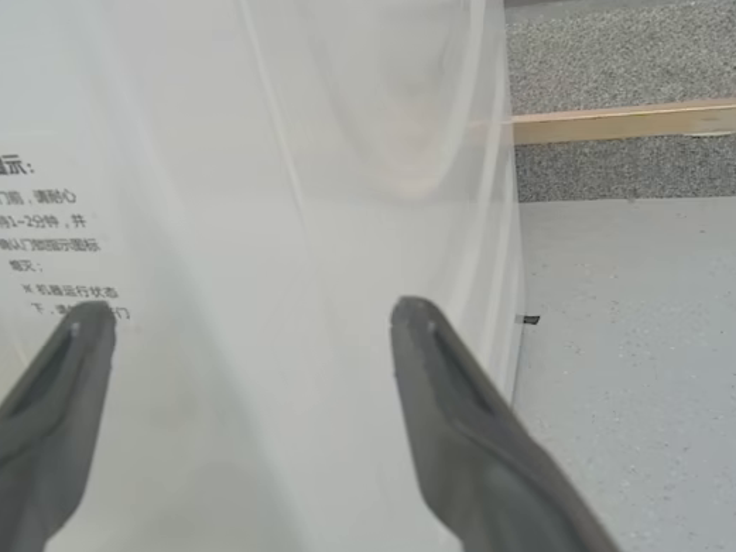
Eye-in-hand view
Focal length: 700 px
> Okay, the surface at x=157, y=67 versus the surface at x=636, y=24: which one's closer to the camera?
the surface at x=157, y=67
> Give an estimate of the distance between the surface at x=684, y=86 and the surface at x=365, y=477. I need it in cm.
about 67.8 cm
> Of the surface at x=365, y=477 and the surface at x=684, y=86, is the latter farther from the camera?
yes
> Checking: how far is the surface at x=572, y=40 from my camera right now? I need it in cm.
about 89.5 cm
